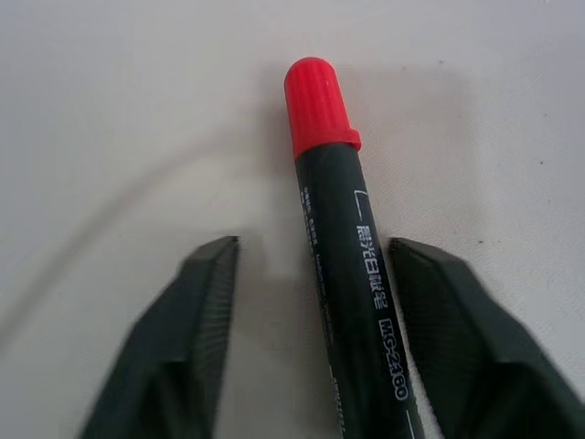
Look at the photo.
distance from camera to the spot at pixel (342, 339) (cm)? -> I'd estimate 8.3 cm.
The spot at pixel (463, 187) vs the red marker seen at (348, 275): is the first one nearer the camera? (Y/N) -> N
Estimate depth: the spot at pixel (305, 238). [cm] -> 10.4 cm from the camera.
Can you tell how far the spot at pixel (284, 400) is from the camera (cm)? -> About 9.0 cm from the camera.
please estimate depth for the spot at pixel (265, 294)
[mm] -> It's about 99 mm away.
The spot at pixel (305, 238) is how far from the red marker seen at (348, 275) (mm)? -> I'd say 21 mm.
